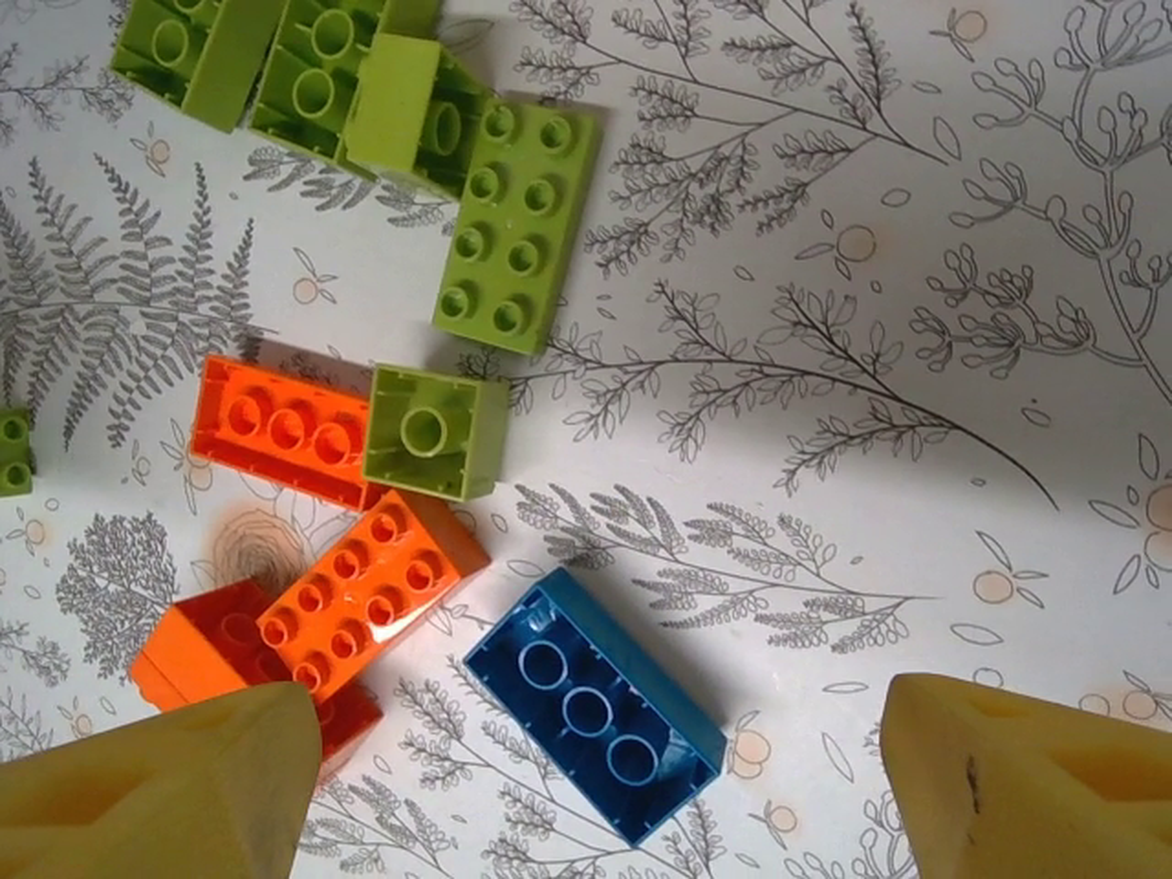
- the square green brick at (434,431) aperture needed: 1.4 in
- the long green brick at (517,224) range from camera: 7.4 in
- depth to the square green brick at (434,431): 7.6 in
